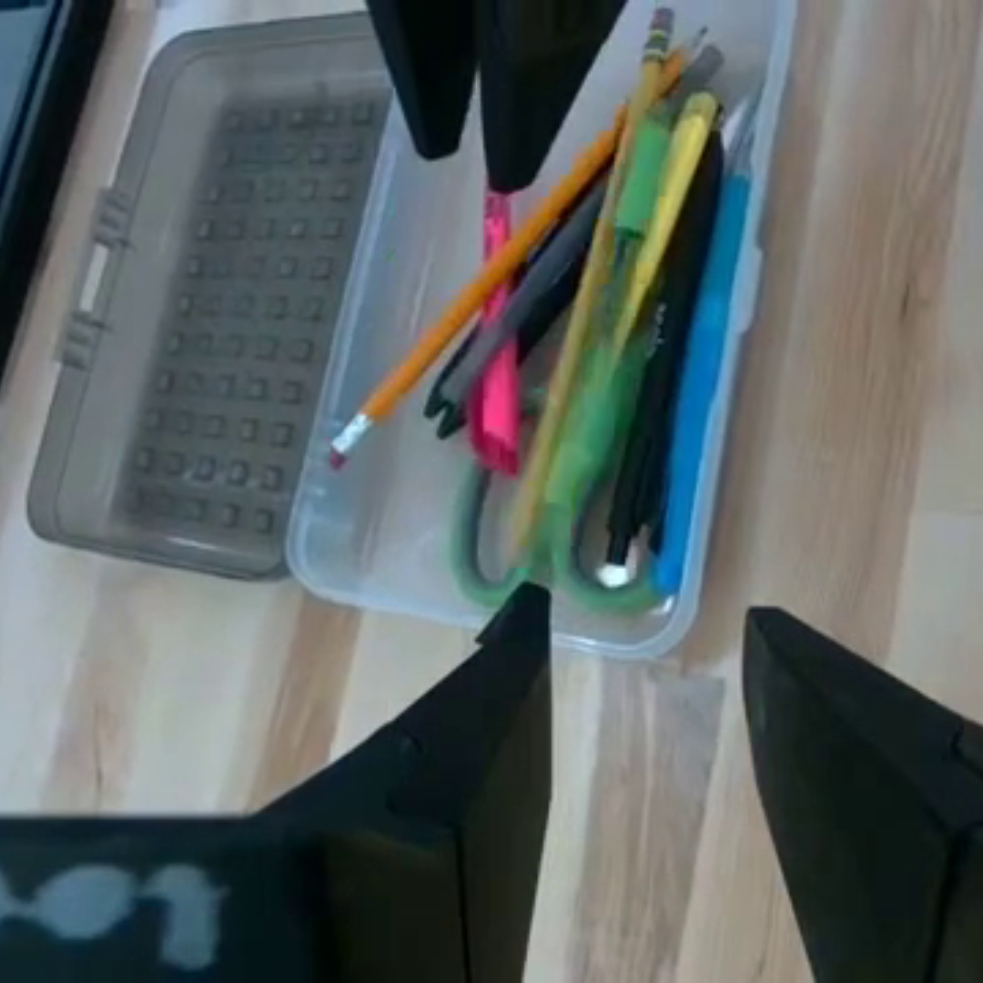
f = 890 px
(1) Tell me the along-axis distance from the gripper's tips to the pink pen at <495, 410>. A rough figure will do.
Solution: Roughly 179 mm.
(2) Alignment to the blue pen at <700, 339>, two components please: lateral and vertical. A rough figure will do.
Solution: Right 27 mm and up 10 mm.
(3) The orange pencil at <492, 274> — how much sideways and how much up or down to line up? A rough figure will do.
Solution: Left 38 mm and up 26 mm.
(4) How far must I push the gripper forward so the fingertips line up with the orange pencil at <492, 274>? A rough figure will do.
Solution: Roughly 199 mm.
